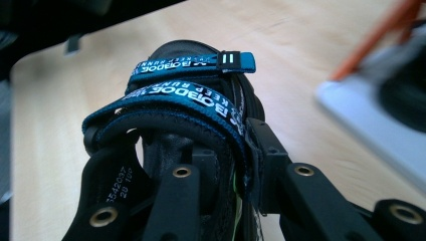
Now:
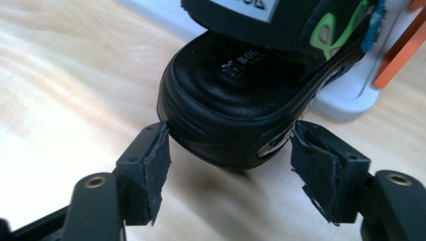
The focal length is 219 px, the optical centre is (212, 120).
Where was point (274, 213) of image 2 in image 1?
out of view
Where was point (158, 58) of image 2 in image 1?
[366, 183]
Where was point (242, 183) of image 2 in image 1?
out of view
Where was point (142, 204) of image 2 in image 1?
on the gripper
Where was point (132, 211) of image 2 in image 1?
on the gripper
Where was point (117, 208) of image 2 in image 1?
on the gripper
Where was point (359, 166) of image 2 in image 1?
on the gripper
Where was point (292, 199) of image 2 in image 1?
out of view
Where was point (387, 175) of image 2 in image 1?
on the gripper
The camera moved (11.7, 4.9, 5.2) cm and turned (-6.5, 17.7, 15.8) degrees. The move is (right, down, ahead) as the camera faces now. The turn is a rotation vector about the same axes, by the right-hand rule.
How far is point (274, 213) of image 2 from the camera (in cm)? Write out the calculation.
In image 1: out of view, so can't triangulate
Depth ~ 11.7 cm
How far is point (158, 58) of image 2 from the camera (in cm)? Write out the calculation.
In image 1: (366, 183)
Lens distortion: small
Corrected for the turn = (366, 183) rotated by (6.5, -17.7, -15.8) degrees = (286, 121)
Shift in x = 286 - 158 = 128 px
Pixels from centre = 286 - 212 = 74 px
Depth = (focal length * move right - pixels from centre * move ahead) / shift = (219 * 11.7 - 74 * 5.2) / 128 = (2562.3 - 384.8) / 128 = 2177.5 / 128 = 17.0 cm
